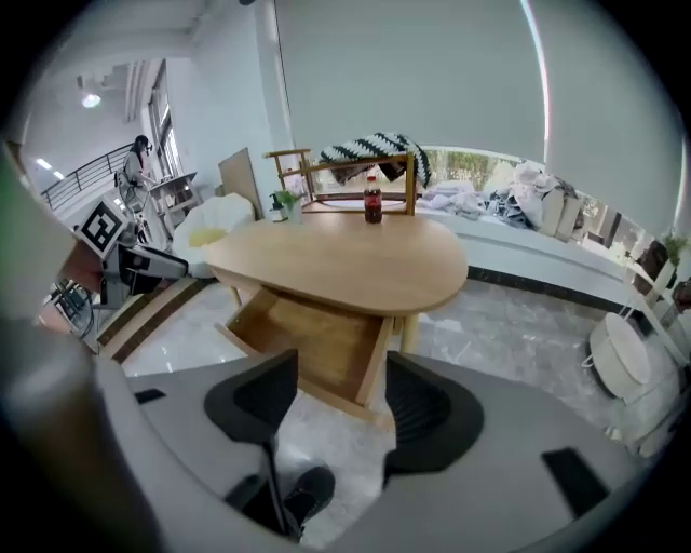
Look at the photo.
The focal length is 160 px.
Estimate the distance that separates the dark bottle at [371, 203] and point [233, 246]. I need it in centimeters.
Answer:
56.1 cm
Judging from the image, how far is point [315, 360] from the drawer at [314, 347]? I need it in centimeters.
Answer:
3.0 cm
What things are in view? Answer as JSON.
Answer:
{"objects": ["table", "drawer", "bottle", "potted plant", "wooden frame", "flower-shaped cushion", "patterned fabric", "pile of clothes", "white basket", "window blinds", "railing", "person", "shoe", "gripper fingers"]}
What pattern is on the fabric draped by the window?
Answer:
It has a black and white zigzag-like pattern.
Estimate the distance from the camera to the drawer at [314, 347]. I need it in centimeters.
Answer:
33.2 cm
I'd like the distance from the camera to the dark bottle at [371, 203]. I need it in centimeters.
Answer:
51.6 cm
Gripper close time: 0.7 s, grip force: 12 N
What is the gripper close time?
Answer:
The gripper close time is 0.7 s.
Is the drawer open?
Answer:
Yes, it's pulled out.
